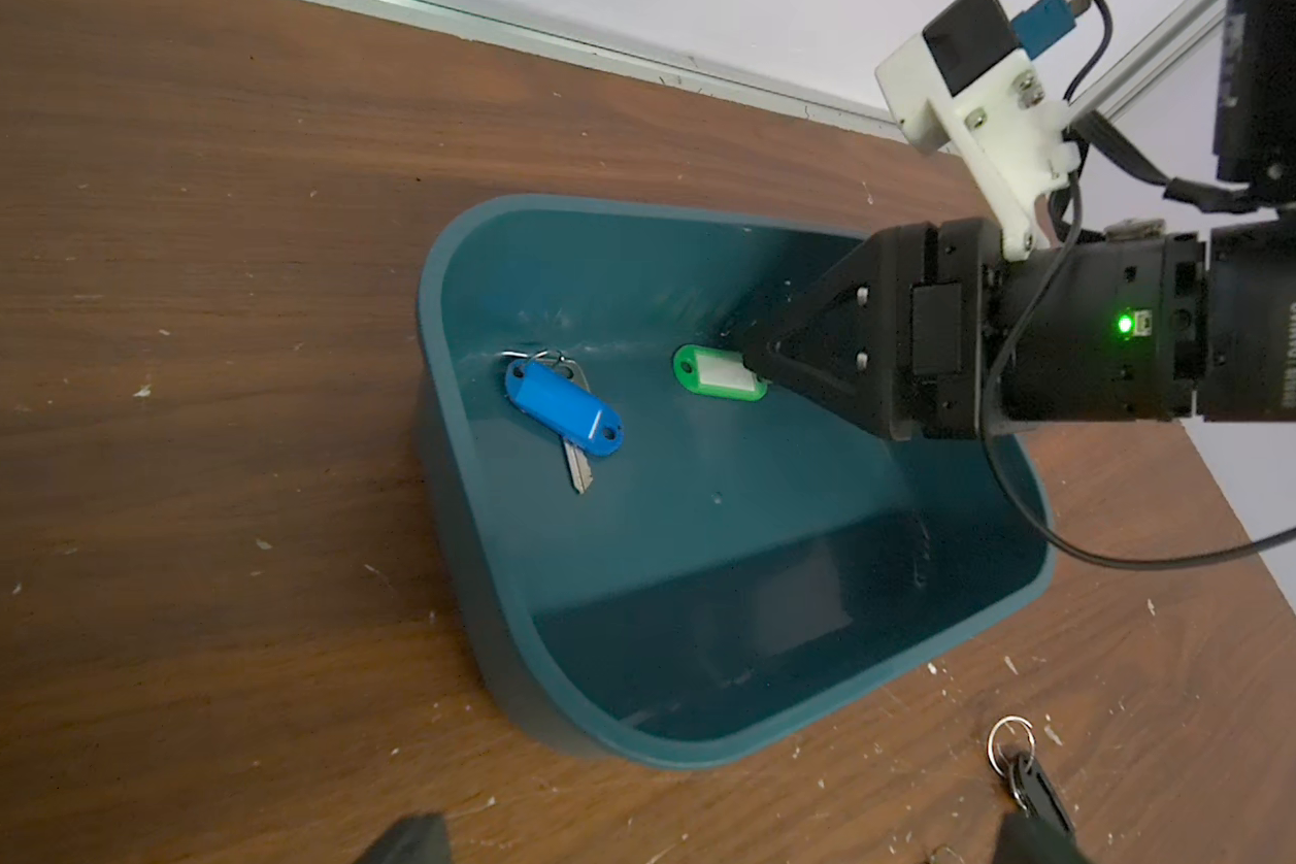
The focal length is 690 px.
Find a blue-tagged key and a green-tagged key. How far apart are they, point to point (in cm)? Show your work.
Blue-tagged key: pixel (572, 412), depth ≈ 26.1 cm
Green-tagged key: pixel (709, 369), depth ≈ 31.2 cm
Difference across the image ≈ 5.5 cm
Depth difference = 31.2 - 26.1 = 5.1 cm
Straight-line distance = sqrt(difference across the image^2 + depth difference^2) = sqrt(5.5^2 + 5.1^2) = 7.5 cm
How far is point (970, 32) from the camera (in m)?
0.235
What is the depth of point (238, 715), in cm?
17.8
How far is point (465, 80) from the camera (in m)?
0.330
